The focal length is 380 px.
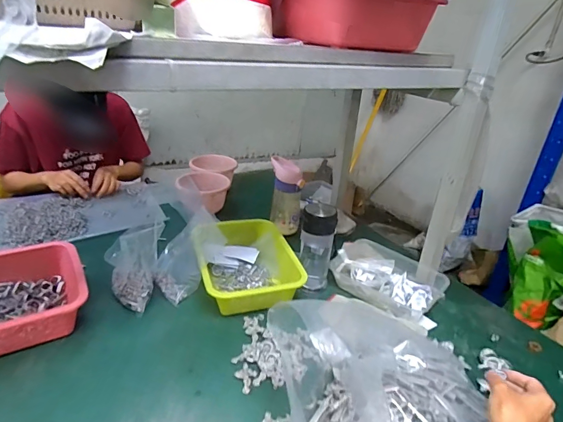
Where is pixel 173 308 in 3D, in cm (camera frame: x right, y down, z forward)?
(-20.5, 18.7, 72.0)

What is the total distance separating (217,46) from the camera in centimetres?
44.3

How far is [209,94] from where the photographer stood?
6.857ft

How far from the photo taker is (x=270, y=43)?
50.4 centimetres

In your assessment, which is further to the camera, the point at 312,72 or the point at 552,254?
the point at 552,254

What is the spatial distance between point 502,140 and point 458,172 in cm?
169.6

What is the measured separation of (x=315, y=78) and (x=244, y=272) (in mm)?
463

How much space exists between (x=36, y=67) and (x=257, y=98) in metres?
2.02

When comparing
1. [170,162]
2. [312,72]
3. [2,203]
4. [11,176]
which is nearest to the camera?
[312,72]

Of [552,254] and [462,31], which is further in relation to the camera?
[552,254]

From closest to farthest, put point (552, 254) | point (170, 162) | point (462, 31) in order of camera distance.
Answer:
point (462, 31), point (552, 254), point (170, 162)

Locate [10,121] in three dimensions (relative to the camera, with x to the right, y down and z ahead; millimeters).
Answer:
(-748, -247, 1045)

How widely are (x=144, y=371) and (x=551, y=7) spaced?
91.87 inches

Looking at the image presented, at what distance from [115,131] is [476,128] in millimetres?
1077

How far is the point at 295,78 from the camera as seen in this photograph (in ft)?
1.62

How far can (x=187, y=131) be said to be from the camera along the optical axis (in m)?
2.11

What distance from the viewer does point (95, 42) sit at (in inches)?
12.86

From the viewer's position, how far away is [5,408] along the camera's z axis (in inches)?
20.31

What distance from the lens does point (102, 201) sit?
1.06 meters

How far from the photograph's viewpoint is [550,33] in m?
1.91

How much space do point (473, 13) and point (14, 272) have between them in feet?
3.29

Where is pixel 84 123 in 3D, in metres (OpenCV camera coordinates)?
(-0.616, -0.274, 1.180)
